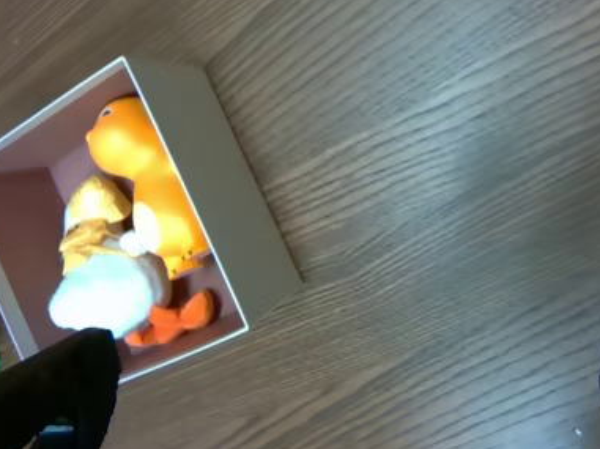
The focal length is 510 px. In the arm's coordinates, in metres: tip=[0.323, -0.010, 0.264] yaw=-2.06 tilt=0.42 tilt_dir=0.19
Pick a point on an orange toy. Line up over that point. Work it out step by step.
Orange toy: at (125, 142)
Spot straight below the gripper: (461, 180)
Offset right in the picture ~ -0.230 m
Offset up in the picture ~ 0.026 m
Picture right, in the arm's axes = (cos(yaw), sin(yaw)) = (cos(-2.06), sin(-2.06)) = (-0.470, -0.883)
Picture up, in the arm's axes = (-sin(yaw), cos(yaw)) = (0.883, -0.470)
Move = offset right * picture right + offset up * picture up = -0.230 * (-0.470, -0.883) + 0.026 * (0.883, -0.470) = (0.131, 0.191) m
Goal = tip + move = (0.323, -0.010) + (0.131, 0.191) = (0.454, 0.181) m
Distance to move = sqrt(0.131**2 + 0.191**2) = 0.232 m
Lined up to begin with (within 0.02 m)? 0.232 >= 0.02, so no
